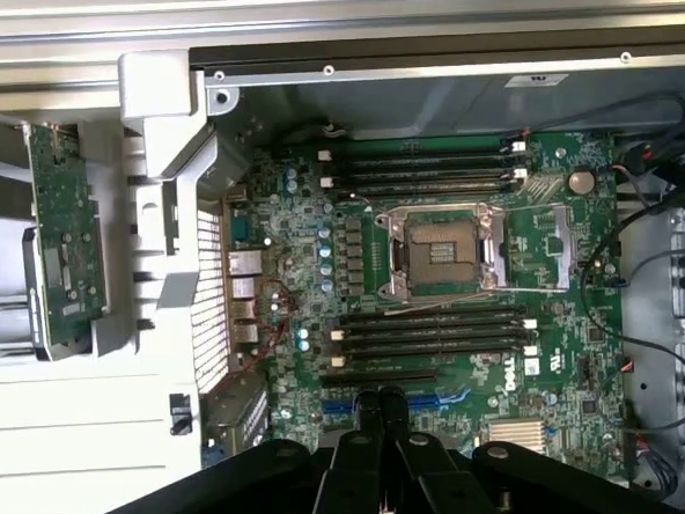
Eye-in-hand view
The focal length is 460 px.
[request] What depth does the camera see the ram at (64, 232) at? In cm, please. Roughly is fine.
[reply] 32 cm
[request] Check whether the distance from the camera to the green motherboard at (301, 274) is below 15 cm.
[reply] no
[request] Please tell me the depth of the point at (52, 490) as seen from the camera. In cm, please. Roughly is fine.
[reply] 38 cm
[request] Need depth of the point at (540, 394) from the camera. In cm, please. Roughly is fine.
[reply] 36 cm
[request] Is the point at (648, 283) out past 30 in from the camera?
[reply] no
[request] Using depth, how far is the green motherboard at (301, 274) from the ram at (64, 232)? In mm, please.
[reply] 172 mm
